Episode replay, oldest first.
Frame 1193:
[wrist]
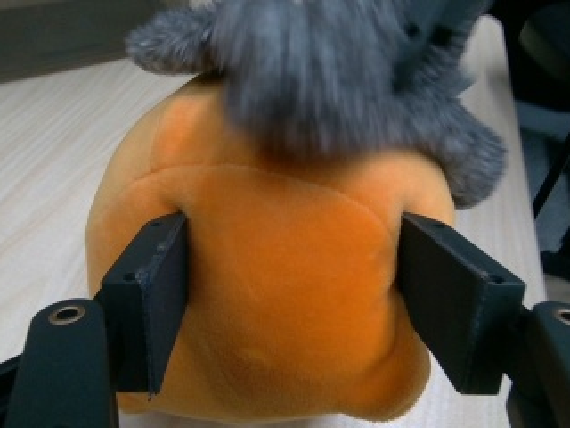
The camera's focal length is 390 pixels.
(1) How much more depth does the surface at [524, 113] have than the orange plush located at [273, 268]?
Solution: 125.8 cm.
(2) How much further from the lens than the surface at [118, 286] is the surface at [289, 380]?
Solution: 2.6 cm.
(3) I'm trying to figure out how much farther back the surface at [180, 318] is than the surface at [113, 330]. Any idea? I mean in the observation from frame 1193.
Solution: 2.2 cm.
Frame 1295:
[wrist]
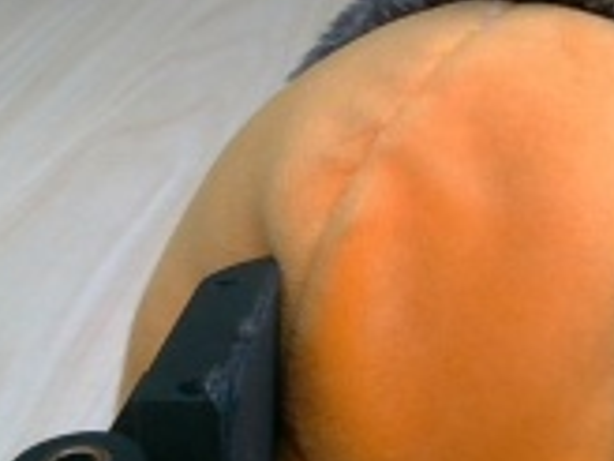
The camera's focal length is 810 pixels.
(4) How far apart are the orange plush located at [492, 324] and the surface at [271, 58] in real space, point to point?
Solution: 20.1 cm.
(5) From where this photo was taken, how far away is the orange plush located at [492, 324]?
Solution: 8.7 cm.
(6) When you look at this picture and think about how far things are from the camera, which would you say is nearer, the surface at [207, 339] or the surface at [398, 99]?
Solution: The surface at [207, 339].
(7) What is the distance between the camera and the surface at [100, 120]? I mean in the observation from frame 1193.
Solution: 25.1 cm.
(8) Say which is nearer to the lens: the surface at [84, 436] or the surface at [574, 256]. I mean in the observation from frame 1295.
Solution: The surface at [84, 436].
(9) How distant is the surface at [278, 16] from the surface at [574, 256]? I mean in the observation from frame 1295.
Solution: 21.9 cm.
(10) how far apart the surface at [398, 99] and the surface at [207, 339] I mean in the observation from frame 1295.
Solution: 4.1 cm.
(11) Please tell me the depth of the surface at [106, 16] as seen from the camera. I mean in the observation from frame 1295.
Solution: 28.9 cm.
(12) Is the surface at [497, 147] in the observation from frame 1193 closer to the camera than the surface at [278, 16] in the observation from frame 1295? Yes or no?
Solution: Yes.
